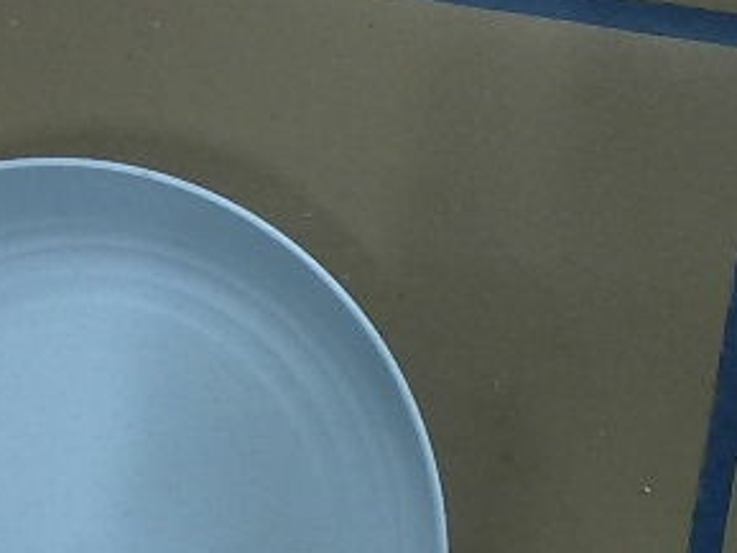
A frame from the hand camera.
Q1. Estimate the real-world distance between the spot at pixel <14, 459> and the spot at pixel <3, 544>.
A1. Straight line: 0.025 m.

Q2. How far is the spot at pixel <700, 194> from where the picture was taken?
A2. The spot at pixel <700, 194> sits about 0.345 m away.

Q3. Range to the spot at pixel <3, 544>?
A3. Depth: 0.372 m.

